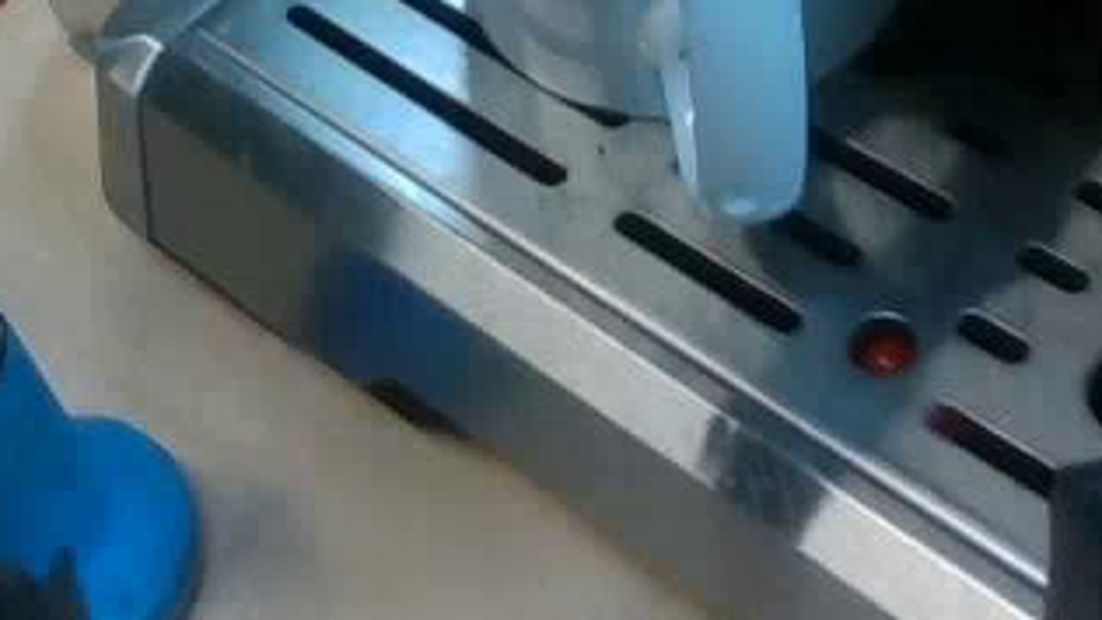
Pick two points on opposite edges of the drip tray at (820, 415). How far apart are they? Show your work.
Real size ≈ 11.7 cm
Opposite edges: (717, 608), (1080, 13)
Apparent size = √((1080 - 717)² + (608 - 13)²) = 697 px
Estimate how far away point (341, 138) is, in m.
0.369
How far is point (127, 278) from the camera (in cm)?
42.8
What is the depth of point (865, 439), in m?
0.316
